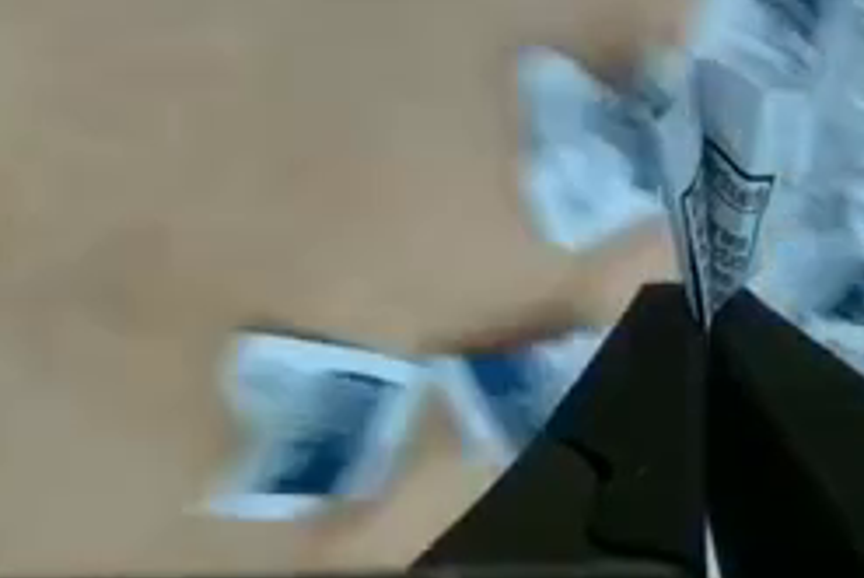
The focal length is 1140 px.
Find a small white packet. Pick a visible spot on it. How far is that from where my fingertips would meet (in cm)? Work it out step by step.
Where the fingertips would meet: pixel (688, 325), depth ~ 11.0 cm
Small white packet: pixel (330, 397), depth ~ 26.8 cm
Forward = object depth - fingertip depth = 26.8 - 11.0 = 15.8 cm
Right of the fingertips ~ -7.0 cm
Down from the fingertips ~ 4.5 cm
Distance = sqrt(forward**2 + right**2 + down**2) = sqrt(15.8**2 + (-7.0)**2 + 4.5**2) = 17.9 cm
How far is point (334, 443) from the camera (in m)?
0.27
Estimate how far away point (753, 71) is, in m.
0.26
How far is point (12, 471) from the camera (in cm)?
25.1
